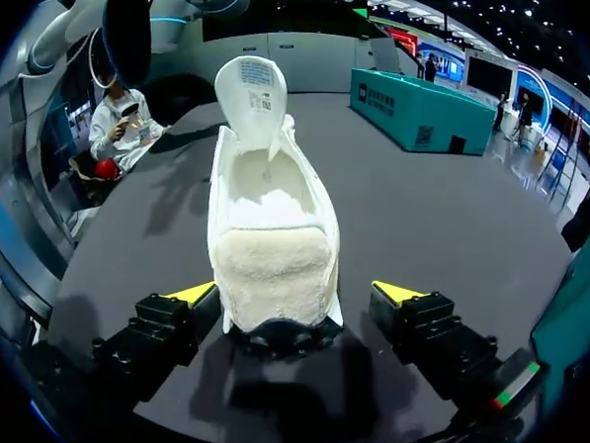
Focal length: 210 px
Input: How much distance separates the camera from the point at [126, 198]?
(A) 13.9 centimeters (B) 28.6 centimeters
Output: B
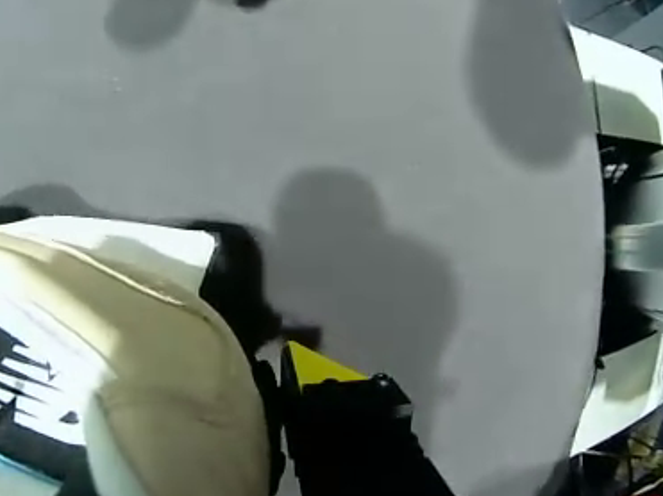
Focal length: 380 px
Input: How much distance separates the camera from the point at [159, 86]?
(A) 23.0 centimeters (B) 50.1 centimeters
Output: A
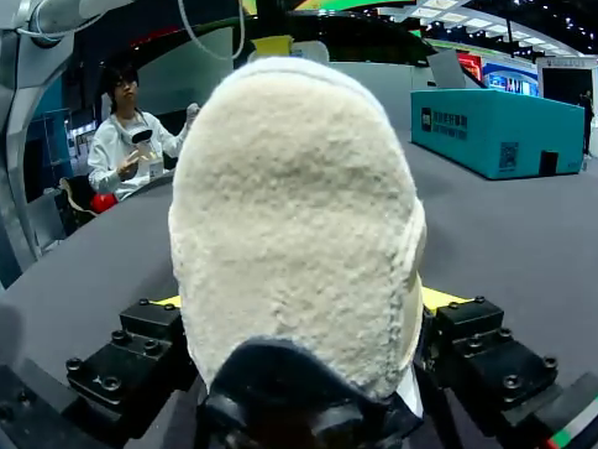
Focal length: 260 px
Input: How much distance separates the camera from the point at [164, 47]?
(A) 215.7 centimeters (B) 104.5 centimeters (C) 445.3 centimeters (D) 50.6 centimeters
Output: A
